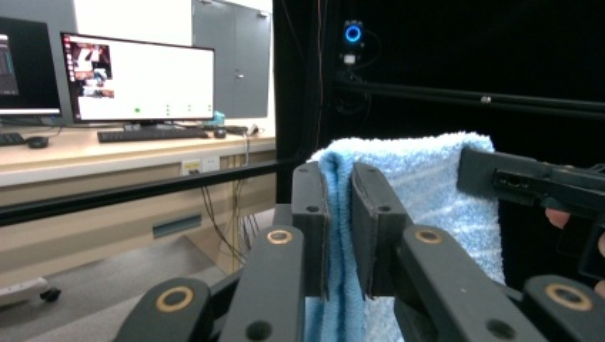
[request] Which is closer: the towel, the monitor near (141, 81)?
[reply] the towel
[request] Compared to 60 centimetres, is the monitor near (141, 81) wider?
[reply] no
